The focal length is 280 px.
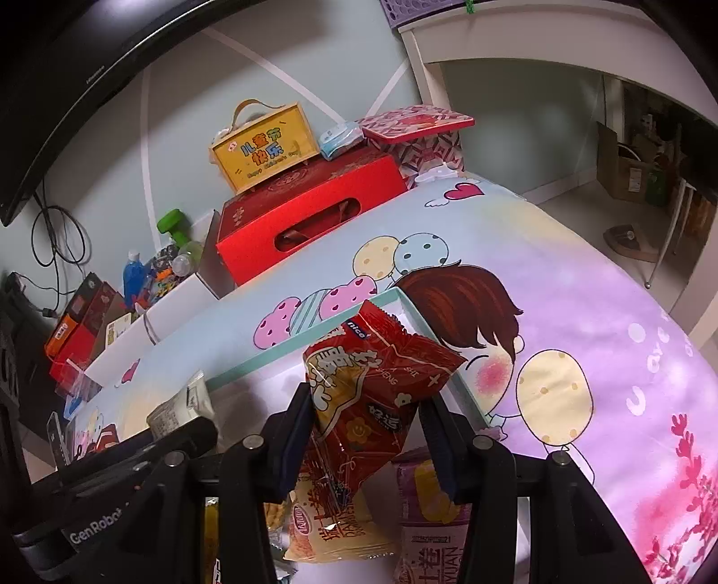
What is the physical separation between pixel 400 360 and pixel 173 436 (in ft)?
0.375

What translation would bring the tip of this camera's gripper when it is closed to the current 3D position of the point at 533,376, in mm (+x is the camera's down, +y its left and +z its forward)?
(3, -113, 28)

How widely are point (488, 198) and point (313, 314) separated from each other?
0.248 meters

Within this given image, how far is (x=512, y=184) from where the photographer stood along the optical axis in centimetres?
83.6

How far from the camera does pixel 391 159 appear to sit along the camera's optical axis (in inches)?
15.98

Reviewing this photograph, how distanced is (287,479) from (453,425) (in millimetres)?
55

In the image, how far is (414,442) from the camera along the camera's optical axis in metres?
0.163

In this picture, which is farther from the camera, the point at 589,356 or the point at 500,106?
the point at 500,106

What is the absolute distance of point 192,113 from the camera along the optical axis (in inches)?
15.76

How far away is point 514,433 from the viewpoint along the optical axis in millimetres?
141

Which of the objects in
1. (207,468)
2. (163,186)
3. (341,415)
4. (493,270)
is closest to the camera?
(207,468)

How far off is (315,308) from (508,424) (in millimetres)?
208

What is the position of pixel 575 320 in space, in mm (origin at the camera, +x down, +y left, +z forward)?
(3, -163, 167)

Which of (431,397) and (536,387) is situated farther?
(536,387)

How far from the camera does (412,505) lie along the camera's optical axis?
111 millimetres

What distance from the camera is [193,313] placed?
15.65 inches

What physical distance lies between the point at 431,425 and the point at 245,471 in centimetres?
6.4

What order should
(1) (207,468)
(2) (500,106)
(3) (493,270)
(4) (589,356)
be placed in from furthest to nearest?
(2) (500,106) > (3) (493,270) > (4) (589,356) > (1) (207,468)

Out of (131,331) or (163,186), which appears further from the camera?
(163,186)

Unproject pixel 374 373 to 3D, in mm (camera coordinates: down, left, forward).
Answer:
(20, -4, 100)

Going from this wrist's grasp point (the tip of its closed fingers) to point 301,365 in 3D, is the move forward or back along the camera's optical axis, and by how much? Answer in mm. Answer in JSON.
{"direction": "forward", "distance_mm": 107}

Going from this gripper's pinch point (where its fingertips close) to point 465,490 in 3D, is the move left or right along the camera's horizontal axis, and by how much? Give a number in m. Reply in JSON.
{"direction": "right", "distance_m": 0.027}

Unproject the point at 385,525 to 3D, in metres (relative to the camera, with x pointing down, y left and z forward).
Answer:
(0.111, -0.012, 0.117)

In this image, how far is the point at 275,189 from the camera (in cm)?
46.3

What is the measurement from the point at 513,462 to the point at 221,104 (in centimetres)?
71.8

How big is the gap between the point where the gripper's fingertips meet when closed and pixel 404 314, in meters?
0.110

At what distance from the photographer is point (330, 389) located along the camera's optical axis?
0.335 feet
